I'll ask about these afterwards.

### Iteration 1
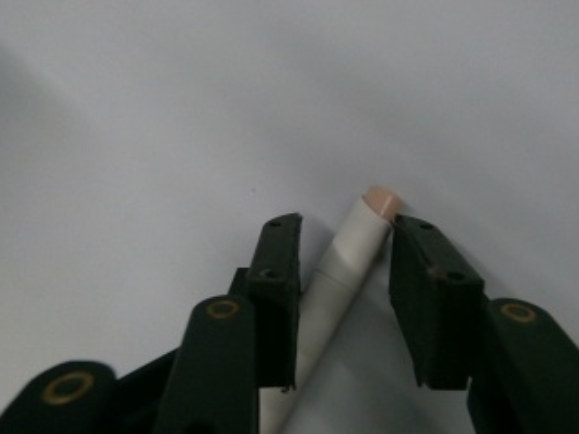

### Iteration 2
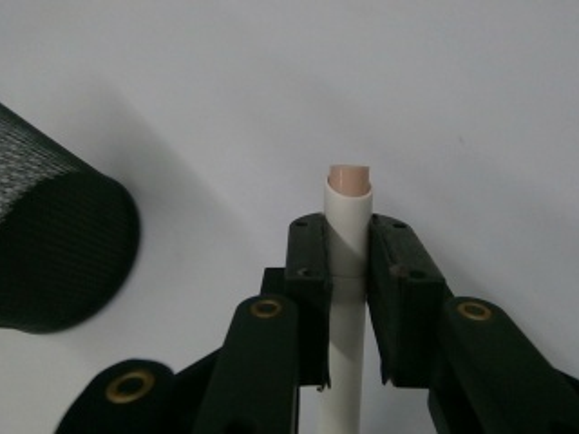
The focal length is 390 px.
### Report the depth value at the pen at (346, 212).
3.6 inches

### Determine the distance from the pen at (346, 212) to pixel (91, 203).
5.0 inches

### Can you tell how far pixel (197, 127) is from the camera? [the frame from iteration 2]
8.1 inches

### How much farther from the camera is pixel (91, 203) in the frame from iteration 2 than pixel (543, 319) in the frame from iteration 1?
4.3 inches

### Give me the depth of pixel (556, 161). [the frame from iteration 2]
6.4 inches

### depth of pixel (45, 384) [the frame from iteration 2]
7.0 inches

